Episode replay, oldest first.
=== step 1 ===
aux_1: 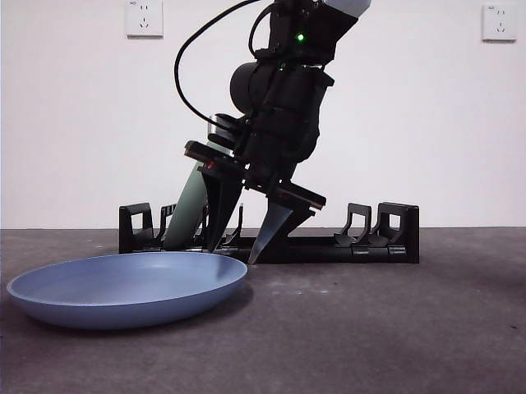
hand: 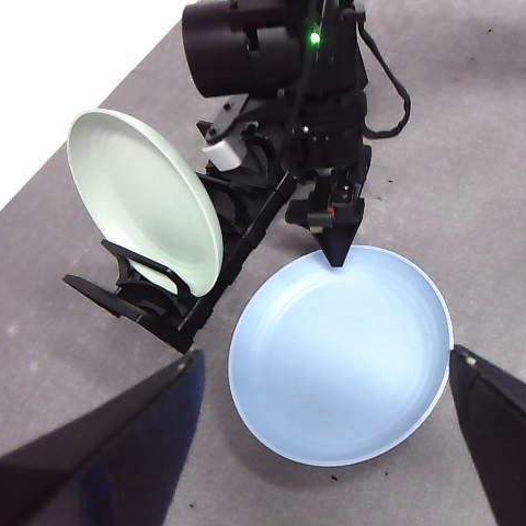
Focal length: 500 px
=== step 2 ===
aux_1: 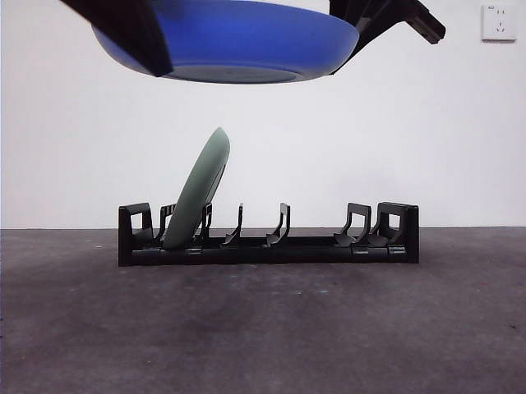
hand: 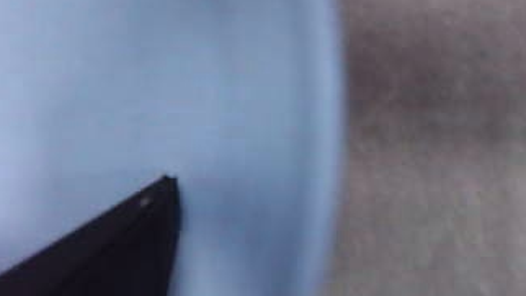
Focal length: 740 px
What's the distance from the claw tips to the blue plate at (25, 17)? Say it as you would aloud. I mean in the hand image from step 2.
Eighty-seven millimetres.

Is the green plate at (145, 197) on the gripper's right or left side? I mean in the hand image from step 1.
Left.

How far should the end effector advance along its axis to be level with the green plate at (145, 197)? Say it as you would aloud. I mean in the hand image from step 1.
Three hundred seventy-one millimetres.

